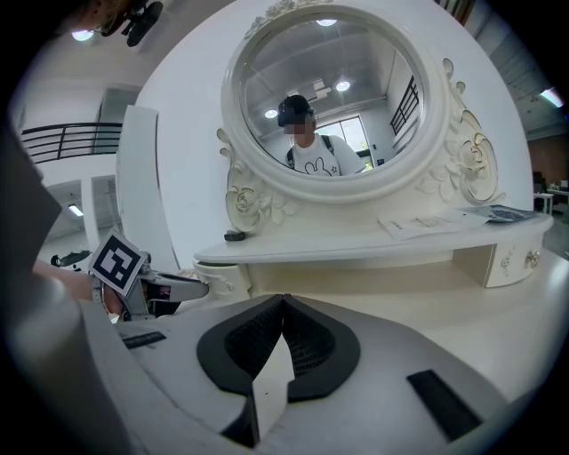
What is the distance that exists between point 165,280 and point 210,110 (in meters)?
0.55

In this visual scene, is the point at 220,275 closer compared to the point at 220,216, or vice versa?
the point at 220,275

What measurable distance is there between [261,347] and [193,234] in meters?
0.64

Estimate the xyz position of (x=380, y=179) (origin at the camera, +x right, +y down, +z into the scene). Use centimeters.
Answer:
(15.9, -7.8, 18.8)

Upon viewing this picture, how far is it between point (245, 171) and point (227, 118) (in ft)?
0.55

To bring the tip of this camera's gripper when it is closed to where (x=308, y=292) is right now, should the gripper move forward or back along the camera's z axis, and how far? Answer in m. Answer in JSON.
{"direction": "forward", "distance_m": 0.114}

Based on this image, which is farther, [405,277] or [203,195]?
[203,195]

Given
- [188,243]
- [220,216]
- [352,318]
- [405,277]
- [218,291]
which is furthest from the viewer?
[188,243]

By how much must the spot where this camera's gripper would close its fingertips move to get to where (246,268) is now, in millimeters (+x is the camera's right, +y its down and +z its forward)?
(-63, 24, 127)

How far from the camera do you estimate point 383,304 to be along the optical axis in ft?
0.48

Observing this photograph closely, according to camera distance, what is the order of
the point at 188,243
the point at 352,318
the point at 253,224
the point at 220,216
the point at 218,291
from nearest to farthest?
1. the point at 352,318
2. the point at 218,291
3. the point at 253,224
4. the point at 220,216
5. the point at 188,243

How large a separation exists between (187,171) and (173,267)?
0.64 metres

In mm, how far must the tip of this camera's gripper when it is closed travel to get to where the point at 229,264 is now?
148

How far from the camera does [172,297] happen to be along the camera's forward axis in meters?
0.15

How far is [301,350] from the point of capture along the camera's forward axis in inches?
2.99

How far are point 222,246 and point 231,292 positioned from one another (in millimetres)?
130

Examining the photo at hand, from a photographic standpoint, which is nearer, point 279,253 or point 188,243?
point 279,253

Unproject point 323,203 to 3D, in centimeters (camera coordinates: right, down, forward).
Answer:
(7.4, -4.5, 25.3)

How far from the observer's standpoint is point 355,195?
0.701 feet

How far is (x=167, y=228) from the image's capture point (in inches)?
28.31

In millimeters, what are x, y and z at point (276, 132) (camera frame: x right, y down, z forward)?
(-19, -221, 277)

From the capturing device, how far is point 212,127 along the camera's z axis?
1.215 feet

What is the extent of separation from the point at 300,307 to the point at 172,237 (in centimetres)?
94.5

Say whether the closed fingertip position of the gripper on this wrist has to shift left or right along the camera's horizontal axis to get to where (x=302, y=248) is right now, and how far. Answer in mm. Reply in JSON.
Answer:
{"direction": "right", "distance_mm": 32}

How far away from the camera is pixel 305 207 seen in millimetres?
272

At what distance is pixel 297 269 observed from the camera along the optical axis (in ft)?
0.98

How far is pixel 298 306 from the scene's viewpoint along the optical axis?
3.52 inches
